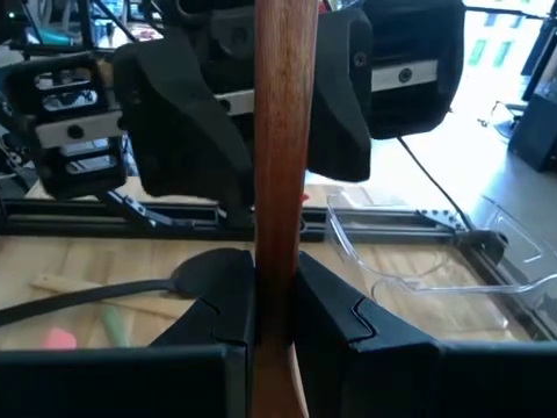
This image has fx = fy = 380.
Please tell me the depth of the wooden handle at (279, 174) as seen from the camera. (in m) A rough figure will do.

Seen from the camera, the wooden handle at (279, 174) lies at a depth of 0.08m.

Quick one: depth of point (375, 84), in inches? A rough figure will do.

The depth of point (375, 84) is 7in.

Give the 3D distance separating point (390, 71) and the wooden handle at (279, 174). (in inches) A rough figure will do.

In the real scene, point (390, 71) and the wooden handle at (279, 174) are separated by 4in, point to point.

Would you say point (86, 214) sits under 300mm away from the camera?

No.

